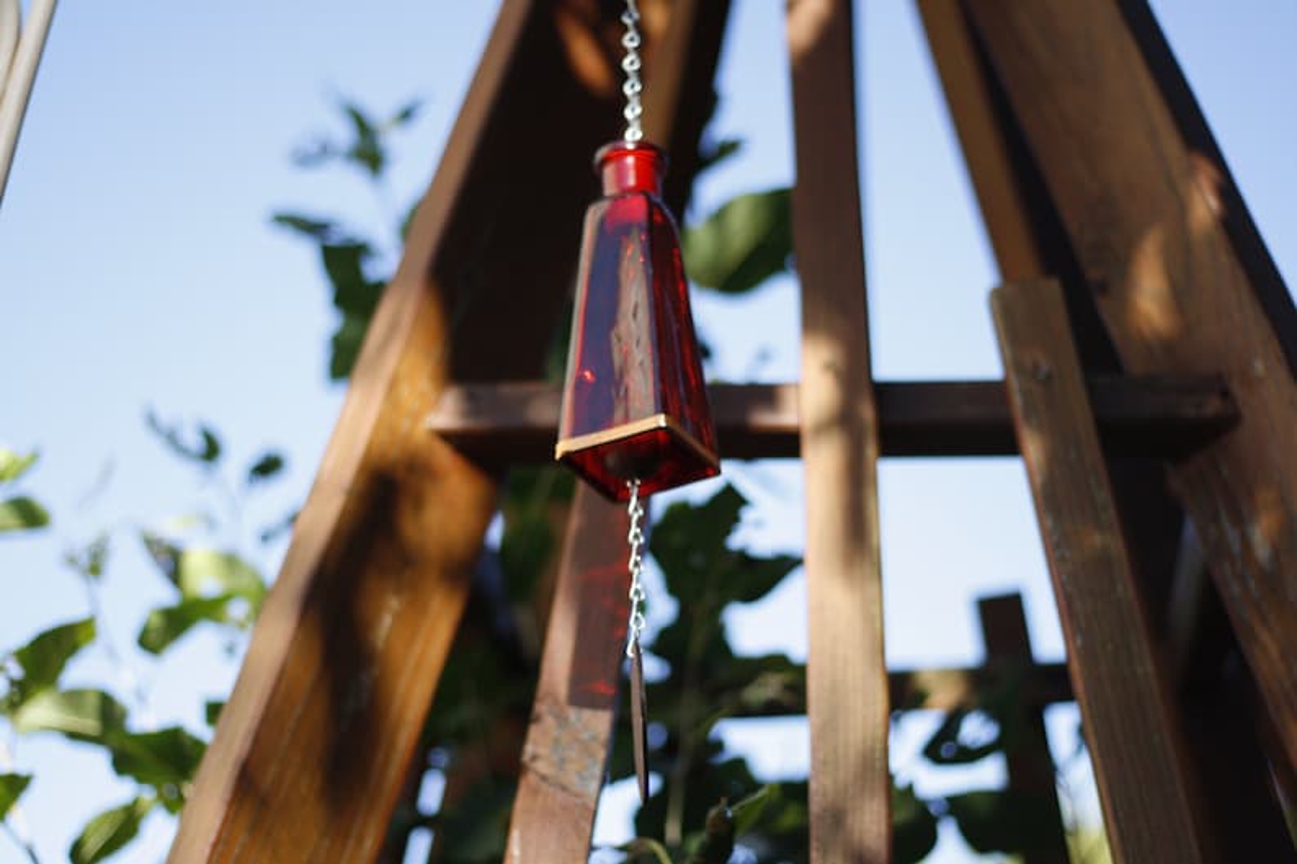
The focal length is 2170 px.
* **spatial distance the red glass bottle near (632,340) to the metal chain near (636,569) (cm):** 9.7
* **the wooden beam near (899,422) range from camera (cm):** 109.0
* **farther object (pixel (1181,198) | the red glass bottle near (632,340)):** pixel (1181,198)
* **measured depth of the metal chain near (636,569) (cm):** 90.1
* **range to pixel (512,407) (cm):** 111.9
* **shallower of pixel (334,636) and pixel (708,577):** pixel (334,636)
